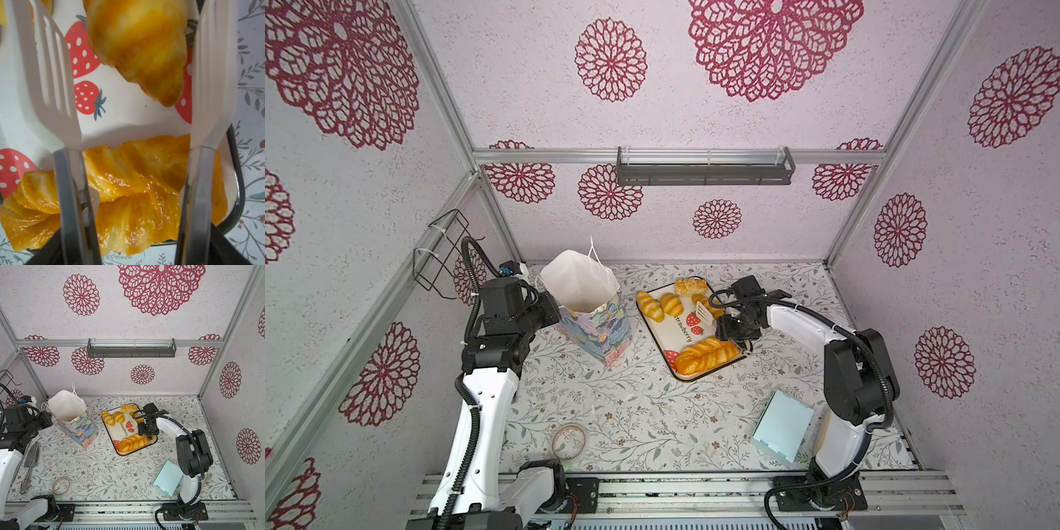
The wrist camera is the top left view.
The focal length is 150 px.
gripper advance to level with the braided loaf @ (123,195):
3.1 cm.
alignment offset from the tool axis to the croissant @ (139,45):
Right by 0.2 cm / up by 8.9 cm.
TCP to the croissant @ (139,45) along tool axis:
5.1 cm.
the braided loaf @ (123,195) lateral side vs the fingertips:
Left.
